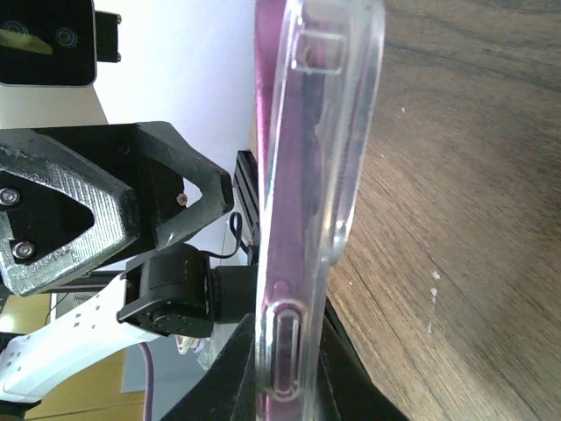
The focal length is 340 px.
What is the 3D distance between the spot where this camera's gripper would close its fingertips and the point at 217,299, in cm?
26.4

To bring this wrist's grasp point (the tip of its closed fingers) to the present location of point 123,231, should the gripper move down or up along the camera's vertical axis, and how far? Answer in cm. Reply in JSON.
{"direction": "up", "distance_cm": 2.8}

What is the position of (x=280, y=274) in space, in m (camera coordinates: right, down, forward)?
(0.000, 0.011, 0.060)

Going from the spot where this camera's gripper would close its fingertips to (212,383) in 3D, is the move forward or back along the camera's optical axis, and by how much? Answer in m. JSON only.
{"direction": "back", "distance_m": 0.037}

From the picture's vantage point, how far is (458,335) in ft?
0.501

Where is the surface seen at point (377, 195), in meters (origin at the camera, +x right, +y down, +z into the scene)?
(0.062, -0.010, 0.214)

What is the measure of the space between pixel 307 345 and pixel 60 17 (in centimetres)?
16.4

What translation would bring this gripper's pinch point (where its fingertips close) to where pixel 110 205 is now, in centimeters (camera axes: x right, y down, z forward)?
(-5.1, -3.6, 0.5)

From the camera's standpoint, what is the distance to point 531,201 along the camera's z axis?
12.3 centimetres

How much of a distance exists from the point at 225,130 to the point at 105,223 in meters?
0.515

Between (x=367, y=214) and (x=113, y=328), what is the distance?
0.261 metres

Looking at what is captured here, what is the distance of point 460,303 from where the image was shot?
0.152 m

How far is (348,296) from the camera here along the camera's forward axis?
0.798ft

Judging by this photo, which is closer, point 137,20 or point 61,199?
point 61,199

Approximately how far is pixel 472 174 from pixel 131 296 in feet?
0.987

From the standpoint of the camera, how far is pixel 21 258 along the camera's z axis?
0.433ft

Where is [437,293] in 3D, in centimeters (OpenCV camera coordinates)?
(7.7, 4.0, 16.4)

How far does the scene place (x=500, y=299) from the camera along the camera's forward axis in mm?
134

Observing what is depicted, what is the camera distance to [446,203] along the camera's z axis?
0.161m

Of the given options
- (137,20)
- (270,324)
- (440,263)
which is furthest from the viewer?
(137,20)

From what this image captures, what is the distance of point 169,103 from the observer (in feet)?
1.797

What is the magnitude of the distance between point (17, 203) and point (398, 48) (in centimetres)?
20.4

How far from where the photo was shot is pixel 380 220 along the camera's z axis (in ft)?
0.687

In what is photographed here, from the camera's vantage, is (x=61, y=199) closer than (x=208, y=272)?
Yes

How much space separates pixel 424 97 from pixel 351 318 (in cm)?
14.9

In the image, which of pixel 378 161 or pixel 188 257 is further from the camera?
pixel 188 257

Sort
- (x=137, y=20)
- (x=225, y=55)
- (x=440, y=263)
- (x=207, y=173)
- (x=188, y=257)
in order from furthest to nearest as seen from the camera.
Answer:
(x=225, y=55) → (x=137, y=20) → (x=188, y=257) → (x=440, y=263) → (x=207, y=173)
